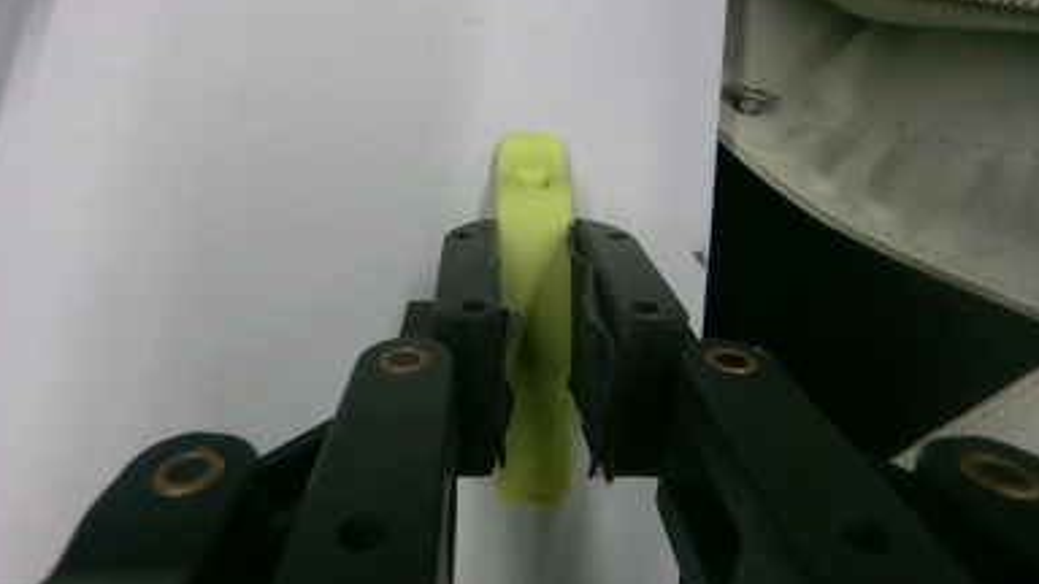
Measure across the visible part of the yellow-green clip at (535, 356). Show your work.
True size ≈ 6.8 cm
Edges: (535, 133), (535, 504)
Size in the image = 504 - 133 = 371 px
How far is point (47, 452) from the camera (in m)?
0.10
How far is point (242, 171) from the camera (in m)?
0.11
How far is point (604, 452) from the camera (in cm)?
8.2
